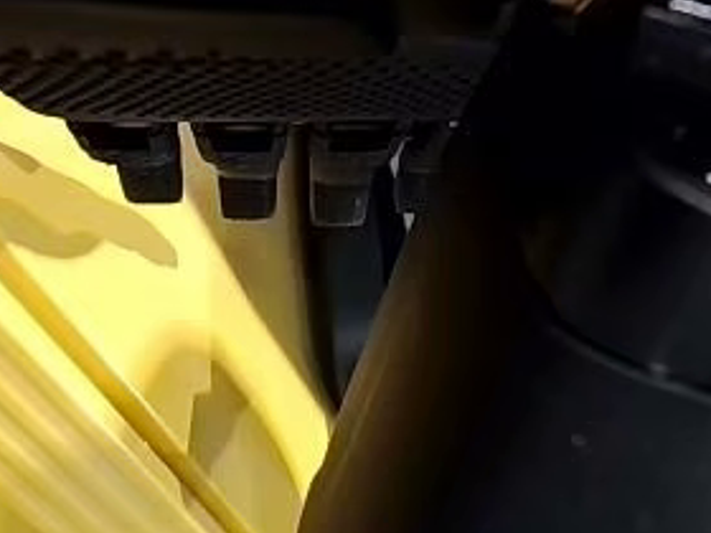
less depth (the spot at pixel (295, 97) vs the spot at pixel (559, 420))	the spot at pixel (559, 420)
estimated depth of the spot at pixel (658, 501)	6cm
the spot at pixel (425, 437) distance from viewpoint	7cm
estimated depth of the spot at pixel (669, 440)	6cm
